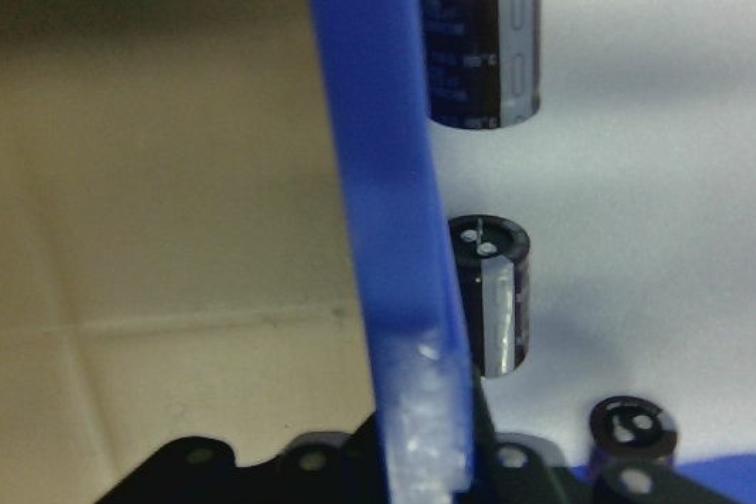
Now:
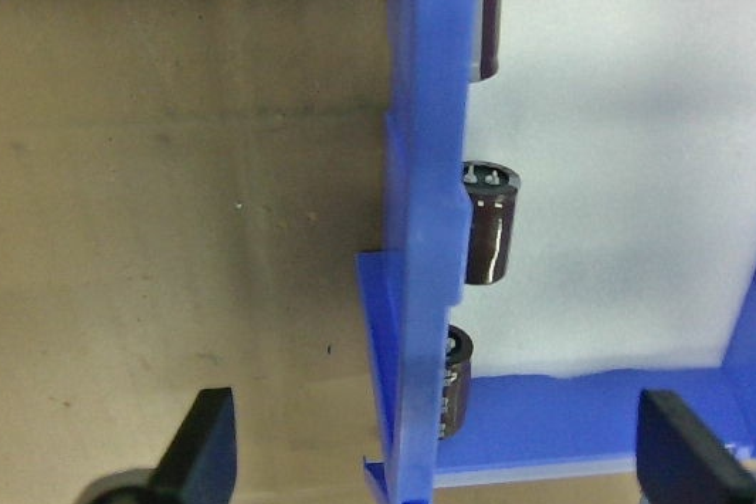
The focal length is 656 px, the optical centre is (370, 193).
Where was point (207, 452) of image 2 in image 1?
on the gripper
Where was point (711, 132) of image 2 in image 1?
out of view
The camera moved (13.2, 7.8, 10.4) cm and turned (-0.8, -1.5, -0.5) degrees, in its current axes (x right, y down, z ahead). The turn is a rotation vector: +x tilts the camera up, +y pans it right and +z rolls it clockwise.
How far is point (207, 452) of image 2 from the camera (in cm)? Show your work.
In image 1: it moves with the camera, so can't triangulate
Depth ≈ 12.2 cm
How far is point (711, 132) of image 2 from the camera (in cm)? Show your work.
In image 1: out of view, so can't triangulate
Depth ≈ 27.6 cm
